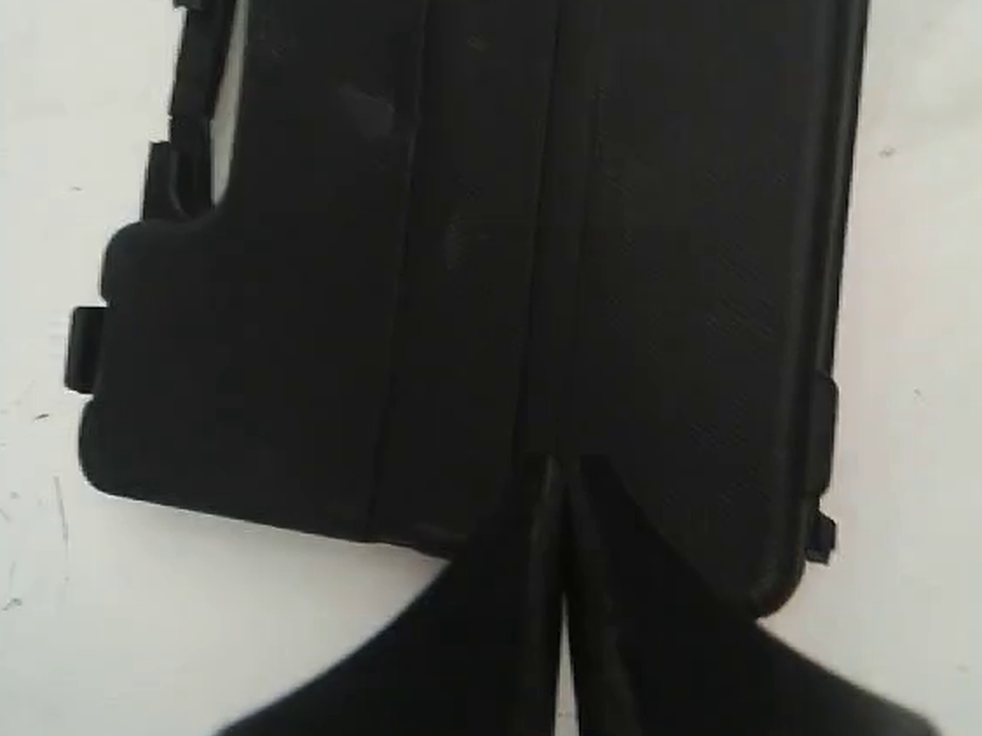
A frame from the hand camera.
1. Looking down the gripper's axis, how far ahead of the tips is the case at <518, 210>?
About 13.4 centimetres, forward only.
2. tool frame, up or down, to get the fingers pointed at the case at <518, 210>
You'd move up.
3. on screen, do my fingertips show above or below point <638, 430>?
In the photo, the fingertips are below point <638, 430>.
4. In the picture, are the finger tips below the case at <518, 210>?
Yes.
